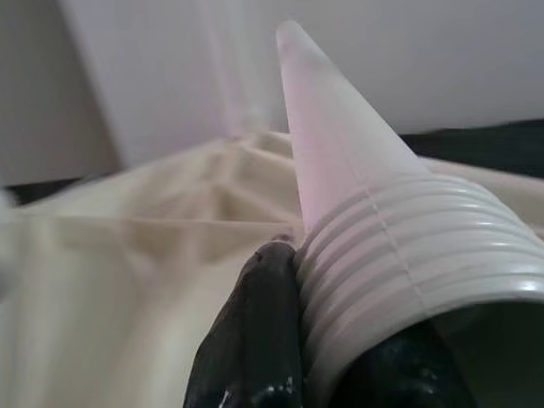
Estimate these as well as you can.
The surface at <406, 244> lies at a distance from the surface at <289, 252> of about 23mm.
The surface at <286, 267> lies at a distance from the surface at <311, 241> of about 7mm.
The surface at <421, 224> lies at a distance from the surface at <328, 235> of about 16mm.
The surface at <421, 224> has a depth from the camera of 65mm.
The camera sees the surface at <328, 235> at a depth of 73mm.
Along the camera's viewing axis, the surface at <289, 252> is 78mm out.
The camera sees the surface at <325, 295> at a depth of 66mm.
